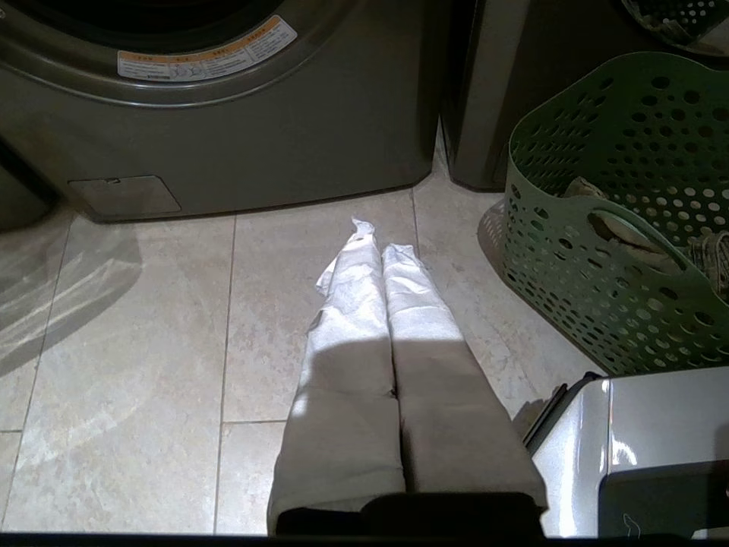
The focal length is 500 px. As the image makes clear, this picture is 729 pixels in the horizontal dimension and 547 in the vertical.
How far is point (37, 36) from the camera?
0.56m

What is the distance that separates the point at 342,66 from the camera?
2.105 ft

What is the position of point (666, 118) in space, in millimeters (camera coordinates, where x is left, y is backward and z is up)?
(-396, -677, 203)

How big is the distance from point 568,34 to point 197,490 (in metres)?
0.79

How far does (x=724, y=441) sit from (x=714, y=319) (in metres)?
0.12

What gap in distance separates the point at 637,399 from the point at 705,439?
0.07m

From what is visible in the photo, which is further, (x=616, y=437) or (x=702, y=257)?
(x=702, y=257)

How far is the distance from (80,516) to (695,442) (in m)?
0.80

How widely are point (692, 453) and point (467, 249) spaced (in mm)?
459

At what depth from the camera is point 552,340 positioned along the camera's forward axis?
799mm

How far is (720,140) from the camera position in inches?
25.58

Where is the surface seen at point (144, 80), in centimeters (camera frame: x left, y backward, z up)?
(28.3, -62.4, 24.9)

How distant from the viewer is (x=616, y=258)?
1.763 feet

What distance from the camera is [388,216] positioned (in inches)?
35.68

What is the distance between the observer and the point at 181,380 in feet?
2.59

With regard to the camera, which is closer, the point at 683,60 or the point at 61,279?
the point at 683,60

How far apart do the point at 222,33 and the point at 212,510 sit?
648 mm

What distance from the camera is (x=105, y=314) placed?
2.753 ft

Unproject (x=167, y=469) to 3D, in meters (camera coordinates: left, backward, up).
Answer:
(0.300, -0.732, -0.297)

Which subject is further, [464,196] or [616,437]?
[464,196]

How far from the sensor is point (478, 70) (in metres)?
0.68
